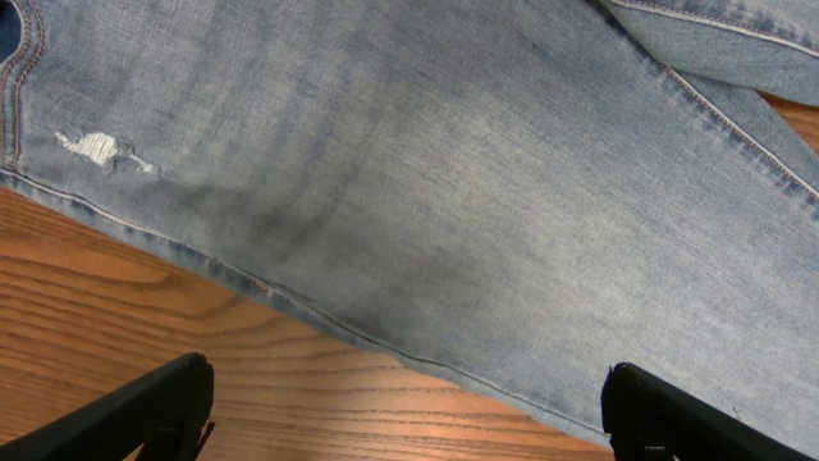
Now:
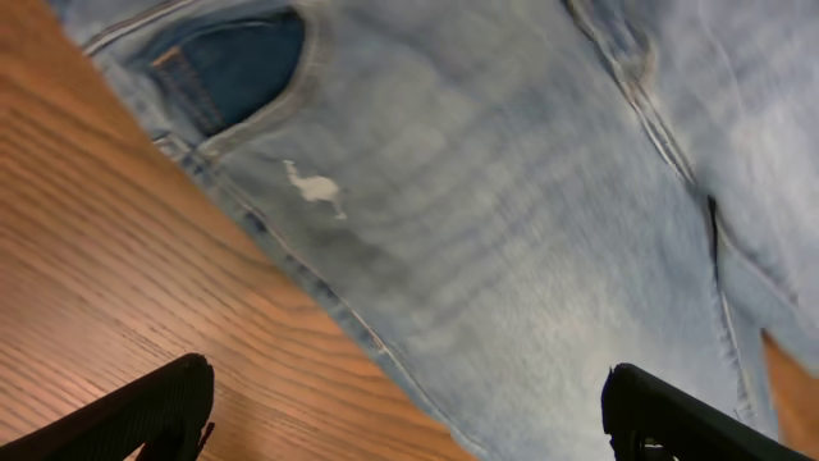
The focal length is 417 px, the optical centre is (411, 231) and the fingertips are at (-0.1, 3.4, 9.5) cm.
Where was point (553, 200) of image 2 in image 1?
[362, 53]
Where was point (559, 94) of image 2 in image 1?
out of view
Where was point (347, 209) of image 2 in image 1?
[144, 157]
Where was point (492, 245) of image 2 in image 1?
[321, 133]
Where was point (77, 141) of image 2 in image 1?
out of view
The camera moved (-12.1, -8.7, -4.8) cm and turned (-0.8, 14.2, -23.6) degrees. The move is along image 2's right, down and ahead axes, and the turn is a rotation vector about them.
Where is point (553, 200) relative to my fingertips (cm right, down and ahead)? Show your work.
Match in image 1: (362, 53)
Lens distortion: small
With the camera's turn undone = (362, 53) rotated by (0.8, -14.2, 23.6) degrees = (337, 13)
Shift in x = 337 - 553 = -216 px
Pixels from centre = 337 - 411 = -74 px
Depth = (focal length · move right - pixels from centre · move ahead) / shift = (417 · (-12.1) - (-74) · (-4.8)) / (-216) = (-5045.7 - 355.2) / (-216) = -5400.9 / (-216) = 25.0 cm
Right of the camera = (x - centre x) · depth / focal length = (553 - 411) · 25.0 / 417 = 8.5 cm
Down from the camera = (y - centre y) · depth / focal length = (200 - 231) · 25.0 / 417 = -1.9 cm
Offset = (right, down, depth) - fingertips = (8.5, -1.9, 25.0) - (-0.1, 3.4, 9.5) = (8.6, -5.3, 15.5) cm
Would the fingertips close on that exact spot? no
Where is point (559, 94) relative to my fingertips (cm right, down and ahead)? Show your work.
Match in image 1: out of view, so can't triangulate
Depth ≈ 23.4 cm
Right of the camera = (x - centre x) · depth / focal length = (559 - 411) · 23.4 / 417 = 8.3 cm
Down from the camera = (y - centre y) · depth / focal length = (94 - 231) · 23.4 / 417 = -7.7 cm
Offset = (right, down, depth) - fingertips = (8.3, -7.7, 23.4) - (-0.1, 3.4, 9.5) = (8.4, -11.1, 13.9) cm
Would the fingertips close on that exact spot? no
